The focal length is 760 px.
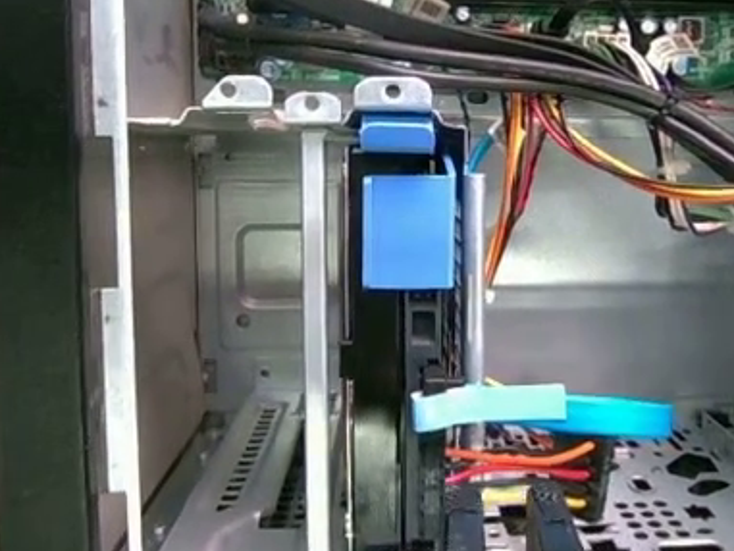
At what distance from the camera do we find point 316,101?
0.173 m

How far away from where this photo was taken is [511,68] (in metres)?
0.237

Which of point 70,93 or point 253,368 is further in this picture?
point 253,368

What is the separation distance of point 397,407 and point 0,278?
0.294 ft

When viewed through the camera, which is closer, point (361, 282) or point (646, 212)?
point (361, 282)

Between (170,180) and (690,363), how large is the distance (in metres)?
0.239

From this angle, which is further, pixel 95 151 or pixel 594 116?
pixel 594 116

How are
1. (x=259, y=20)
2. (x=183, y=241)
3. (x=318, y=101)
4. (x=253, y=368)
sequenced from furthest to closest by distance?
(x=253, y=368), (x=183, y=241), (x=259, y=20), (x=318, y=101)

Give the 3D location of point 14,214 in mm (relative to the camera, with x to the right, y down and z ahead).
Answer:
(-69, -12, 158)

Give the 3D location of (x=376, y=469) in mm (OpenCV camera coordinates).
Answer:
(3, 47, 189)

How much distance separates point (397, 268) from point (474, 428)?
4.7 centimetres

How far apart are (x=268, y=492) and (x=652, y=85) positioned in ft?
0.596

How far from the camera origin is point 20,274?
6.31 inches

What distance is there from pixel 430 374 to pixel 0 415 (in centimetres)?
9.1

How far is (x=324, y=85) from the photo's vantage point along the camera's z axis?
1.026 feet

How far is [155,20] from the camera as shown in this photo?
9.90 inches

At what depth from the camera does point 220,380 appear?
34.0 centimetres

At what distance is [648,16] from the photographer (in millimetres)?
292

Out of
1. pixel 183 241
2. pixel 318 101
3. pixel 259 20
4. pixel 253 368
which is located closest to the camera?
pixel 318 101

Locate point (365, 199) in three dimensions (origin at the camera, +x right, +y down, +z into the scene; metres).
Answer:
(0.000, -0.017, 0.174)

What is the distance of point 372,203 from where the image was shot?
6.83 inches

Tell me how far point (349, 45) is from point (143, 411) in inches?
5.14

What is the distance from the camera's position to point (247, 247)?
33.3 centimetres
